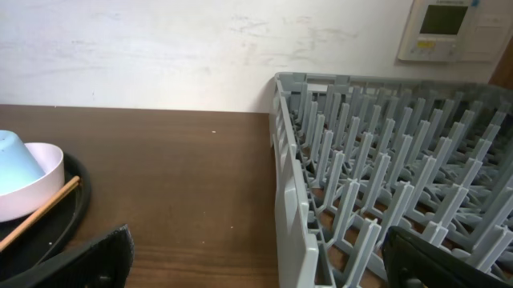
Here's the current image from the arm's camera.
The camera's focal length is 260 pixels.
Query: Determine, in the wrist camera frame, whether the TCP must shift up or down to point straight at the black tray at pixel <30, 250>.
Result: Down, in the image.
Query: What's the remaining forward stroke to the light blue cup at pixel <22, 171>?
Result: Around 0.190 meters to go.
Query: Looking at the gripper, is the black tray at pixel <30, 250> off to its left or its right?
Result: Should be left.
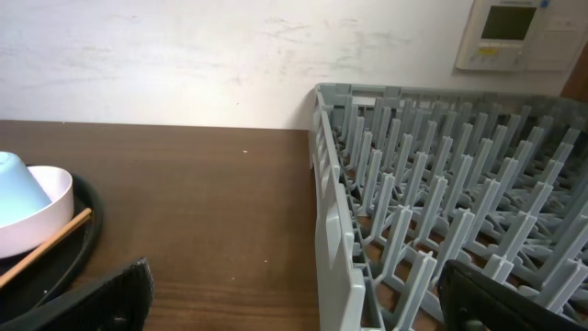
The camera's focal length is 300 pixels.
Query: What's the remaining forward stroke to the light blue cup at pixel <25, 199>?
Result: Around 0.189 meters to go.
Query: Looking at the gripper, is the light blue cup at pixel <25, 199> off to its left or its right?
Result: Should be left.
